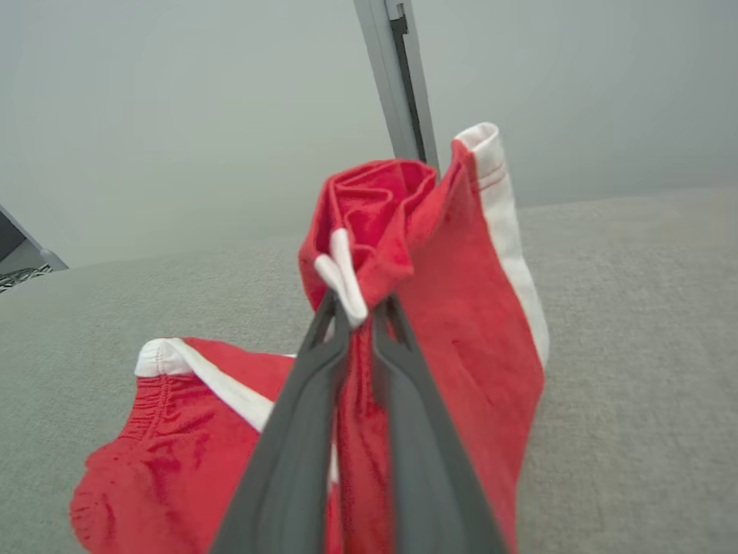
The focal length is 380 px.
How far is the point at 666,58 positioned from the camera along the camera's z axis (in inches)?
16.53

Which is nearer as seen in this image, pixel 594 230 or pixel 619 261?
pixel 619 261

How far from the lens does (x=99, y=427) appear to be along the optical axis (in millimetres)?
242

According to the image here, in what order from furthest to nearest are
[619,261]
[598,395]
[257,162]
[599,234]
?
1. [257,162]
2. [599,234]
3. [619,261]
4. [598,395]

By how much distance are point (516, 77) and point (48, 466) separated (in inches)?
23.28

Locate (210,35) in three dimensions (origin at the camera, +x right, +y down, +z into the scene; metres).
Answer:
(-0.222, -0.339, 0.512)

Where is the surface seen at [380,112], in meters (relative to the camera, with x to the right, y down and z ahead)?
(0.016, -0.238, 0.540)

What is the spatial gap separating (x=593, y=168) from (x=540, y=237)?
1.108ft

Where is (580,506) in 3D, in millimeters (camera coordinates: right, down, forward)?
(82, 89, 144)

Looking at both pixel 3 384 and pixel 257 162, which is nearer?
pixel 3 384

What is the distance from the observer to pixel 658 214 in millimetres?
262

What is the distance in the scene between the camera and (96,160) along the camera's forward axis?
70.6cm

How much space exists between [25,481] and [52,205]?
834mm

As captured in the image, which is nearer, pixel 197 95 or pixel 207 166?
pixel 197 95

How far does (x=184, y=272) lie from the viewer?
38.4 cm

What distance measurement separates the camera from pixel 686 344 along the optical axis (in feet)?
0.593

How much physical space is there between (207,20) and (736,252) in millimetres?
622

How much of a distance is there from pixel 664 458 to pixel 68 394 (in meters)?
0.370

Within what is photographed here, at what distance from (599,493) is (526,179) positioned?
494 mm

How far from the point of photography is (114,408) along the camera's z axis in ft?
0.828

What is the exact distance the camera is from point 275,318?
10.92 inches

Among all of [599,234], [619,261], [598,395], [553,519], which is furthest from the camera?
[599,234]

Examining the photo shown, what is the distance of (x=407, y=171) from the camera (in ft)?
0.394
